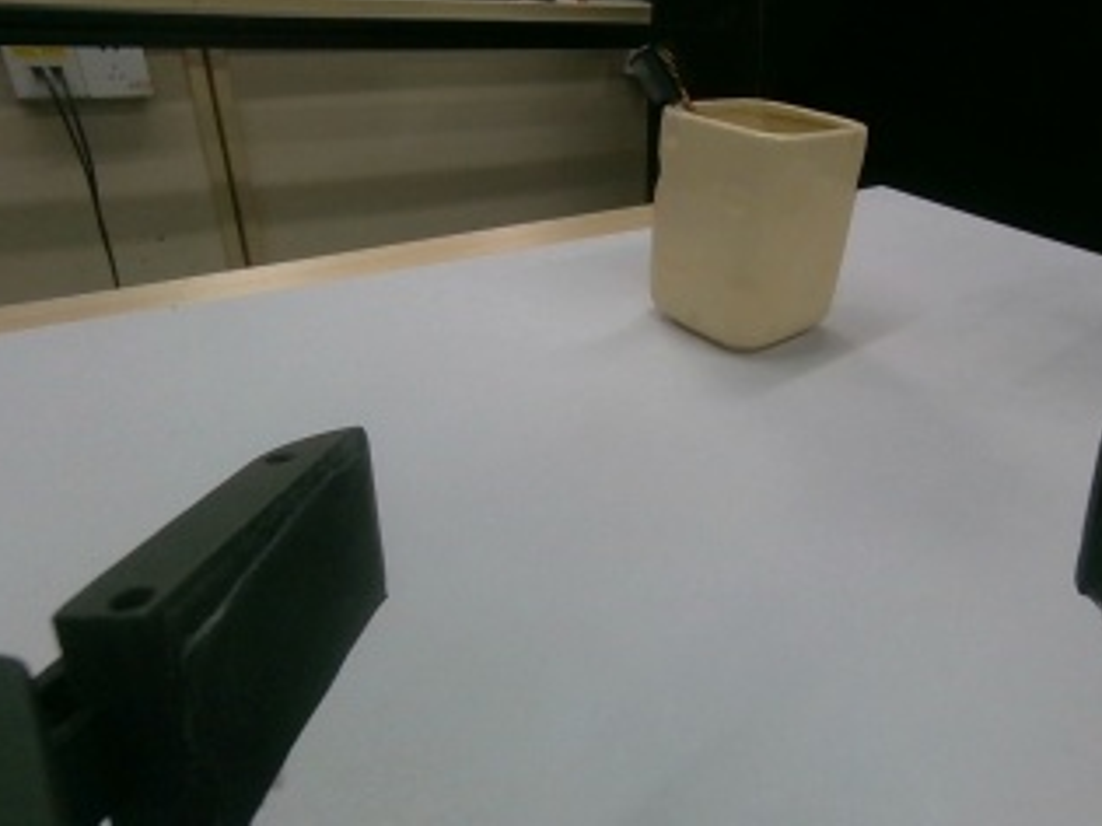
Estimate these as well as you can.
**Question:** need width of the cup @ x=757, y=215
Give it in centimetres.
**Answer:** I'd say 9.8 cm.

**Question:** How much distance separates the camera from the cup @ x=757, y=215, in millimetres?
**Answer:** Approximately 348 mm.

